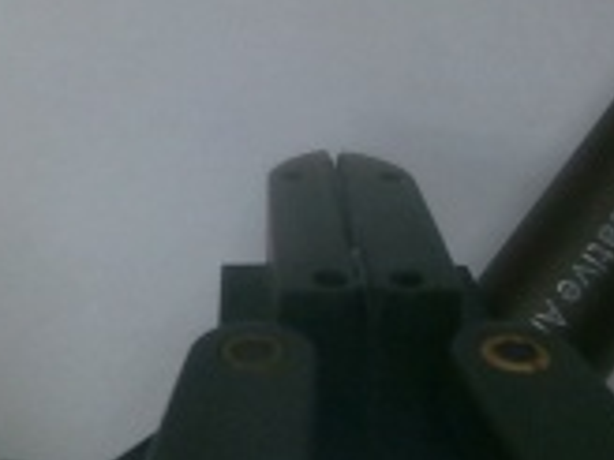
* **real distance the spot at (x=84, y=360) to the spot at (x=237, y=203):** 3.4 centimetres
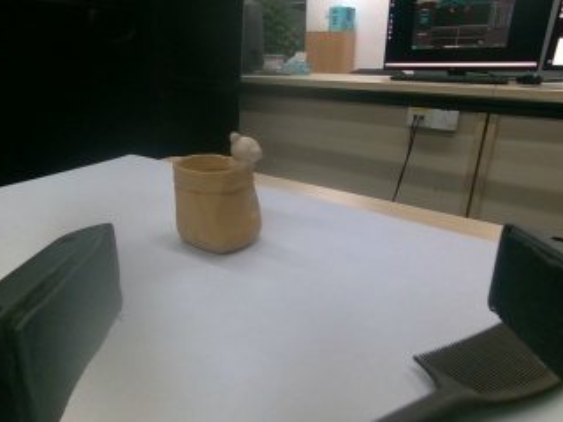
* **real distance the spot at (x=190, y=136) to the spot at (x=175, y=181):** 120.4 centimetres
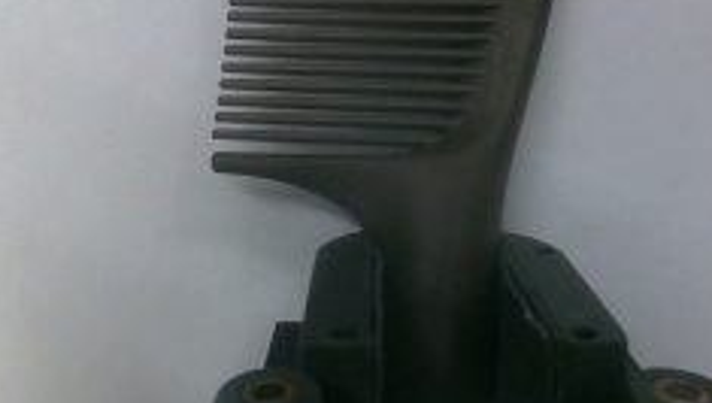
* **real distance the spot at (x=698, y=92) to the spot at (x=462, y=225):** 4.9 centimetres
